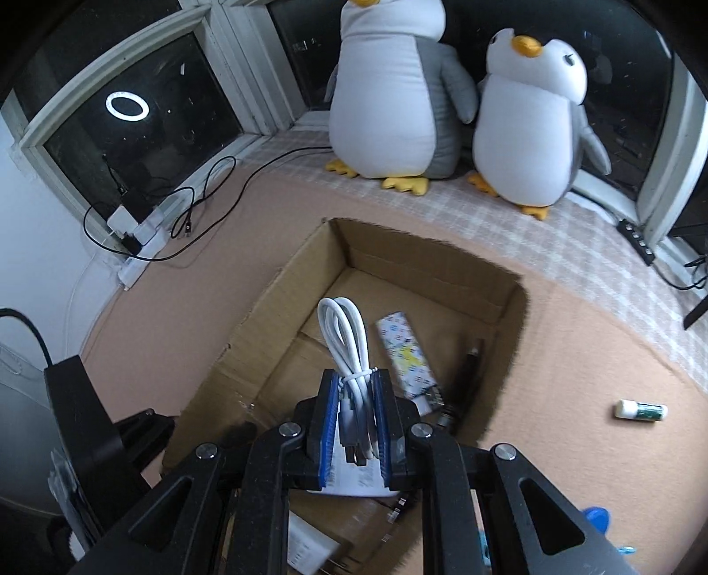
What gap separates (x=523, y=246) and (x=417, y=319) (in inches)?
5.63

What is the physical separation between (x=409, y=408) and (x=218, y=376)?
0.15m

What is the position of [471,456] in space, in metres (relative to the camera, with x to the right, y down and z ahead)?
(0.035, 0.046, 0.068)

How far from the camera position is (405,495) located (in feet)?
0.49

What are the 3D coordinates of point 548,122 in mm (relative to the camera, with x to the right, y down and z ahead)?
(175, -167, 158)

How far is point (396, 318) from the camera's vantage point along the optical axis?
0.694 ft

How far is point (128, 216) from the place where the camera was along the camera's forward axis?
34.0 cm

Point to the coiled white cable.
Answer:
[347, 341]

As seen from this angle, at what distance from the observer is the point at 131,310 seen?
338 millimetres

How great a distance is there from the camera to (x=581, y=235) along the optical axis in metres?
0.23

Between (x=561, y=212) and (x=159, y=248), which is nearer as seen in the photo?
(x=561, y=212)

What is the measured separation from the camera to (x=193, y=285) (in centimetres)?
31.8

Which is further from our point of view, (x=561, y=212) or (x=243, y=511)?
(x=561, y=212)

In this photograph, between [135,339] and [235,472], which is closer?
[235,472]

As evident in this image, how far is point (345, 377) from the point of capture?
0.12 metres

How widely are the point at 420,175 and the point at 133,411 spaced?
0.47 meters

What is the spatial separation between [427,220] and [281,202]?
0.20 m

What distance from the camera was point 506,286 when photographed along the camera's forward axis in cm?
16.6
